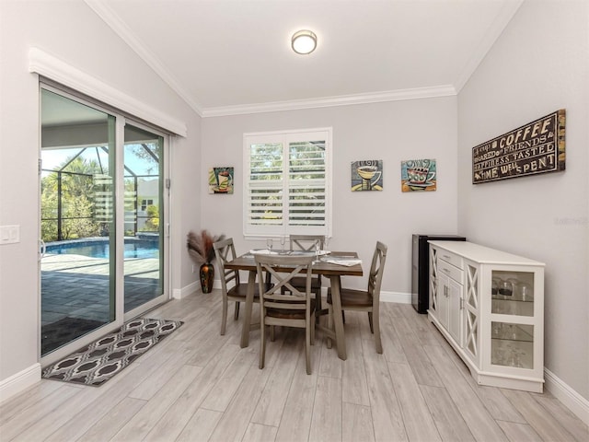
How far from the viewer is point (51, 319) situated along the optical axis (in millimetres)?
2354

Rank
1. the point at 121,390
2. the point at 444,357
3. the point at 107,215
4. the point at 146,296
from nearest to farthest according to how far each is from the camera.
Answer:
the point at 121,390, the point at 444,357, the point at 107,215, the point at 146,296

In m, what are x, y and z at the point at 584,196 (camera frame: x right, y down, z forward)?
(1.83, -0.15, 1.64)

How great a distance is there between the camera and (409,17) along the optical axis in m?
2.53

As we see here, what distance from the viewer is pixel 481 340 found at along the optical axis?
1.99 metres

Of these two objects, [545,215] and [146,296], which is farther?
[146,296]

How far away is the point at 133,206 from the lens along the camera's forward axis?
3295 millimetres

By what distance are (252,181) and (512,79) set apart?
3.31m

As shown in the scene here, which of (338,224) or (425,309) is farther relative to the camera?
(338,224)

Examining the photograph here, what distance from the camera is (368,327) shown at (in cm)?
300

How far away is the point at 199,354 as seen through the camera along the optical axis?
2422mm

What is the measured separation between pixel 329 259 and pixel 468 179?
2.07 meters

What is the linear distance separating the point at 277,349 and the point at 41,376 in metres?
1.91

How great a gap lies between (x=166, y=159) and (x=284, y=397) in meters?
3.42

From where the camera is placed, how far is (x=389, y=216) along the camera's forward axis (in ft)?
12.4

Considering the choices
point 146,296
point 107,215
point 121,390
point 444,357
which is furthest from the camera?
point 146,296

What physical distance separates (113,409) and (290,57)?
3.69m

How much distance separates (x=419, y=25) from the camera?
8.61 feet

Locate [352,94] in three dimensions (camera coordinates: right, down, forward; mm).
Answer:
(853, -1846, 3797)

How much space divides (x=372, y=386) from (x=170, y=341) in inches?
78.2

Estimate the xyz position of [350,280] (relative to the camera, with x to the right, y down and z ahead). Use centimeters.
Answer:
(85, 90, 397)

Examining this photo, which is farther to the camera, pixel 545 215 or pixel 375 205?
pixel 375 205

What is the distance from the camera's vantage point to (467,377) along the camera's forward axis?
6.82 feet
